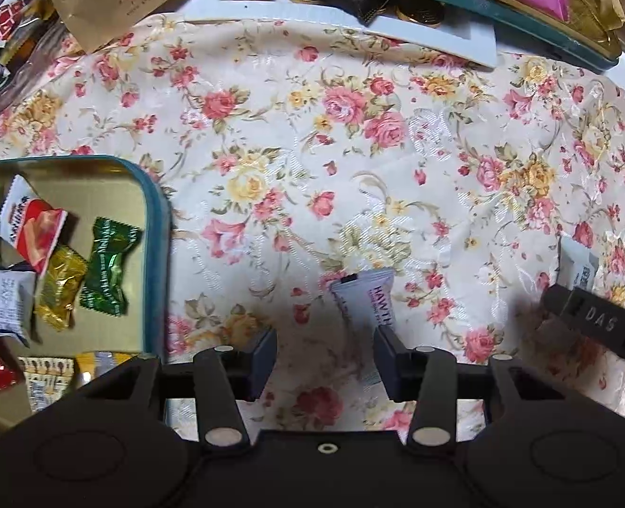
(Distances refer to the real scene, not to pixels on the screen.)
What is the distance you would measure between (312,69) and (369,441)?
219 millimetres

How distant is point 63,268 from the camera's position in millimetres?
182

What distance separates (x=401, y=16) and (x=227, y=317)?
9.40 inches

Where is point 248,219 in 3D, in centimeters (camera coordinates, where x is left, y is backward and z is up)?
(3.7, -20.4, 2.0)

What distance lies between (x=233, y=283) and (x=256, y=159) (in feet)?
0.24

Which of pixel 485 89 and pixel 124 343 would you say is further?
pixel 485 89

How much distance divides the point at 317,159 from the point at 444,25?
0.489 ft

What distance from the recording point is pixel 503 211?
20.9cm

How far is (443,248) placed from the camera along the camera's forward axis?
0.20m

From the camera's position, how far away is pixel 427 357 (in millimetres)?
100

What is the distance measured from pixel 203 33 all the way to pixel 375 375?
9.30 inches

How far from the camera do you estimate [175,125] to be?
206mm

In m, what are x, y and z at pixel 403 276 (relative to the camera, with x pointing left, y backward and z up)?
(-0.054, -0.204, -0.013)

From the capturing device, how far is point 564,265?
0.20 meters

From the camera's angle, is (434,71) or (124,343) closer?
(124,343)

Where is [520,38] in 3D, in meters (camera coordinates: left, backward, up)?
(-0.167, -0.210, 0.176)

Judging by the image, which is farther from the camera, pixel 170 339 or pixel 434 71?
pixel 434 71

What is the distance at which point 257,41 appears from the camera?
196mm

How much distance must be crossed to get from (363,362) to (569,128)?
237 mm

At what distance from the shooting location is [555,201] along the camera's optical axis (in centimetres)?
20.9

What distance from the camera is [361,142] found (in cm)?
20.9
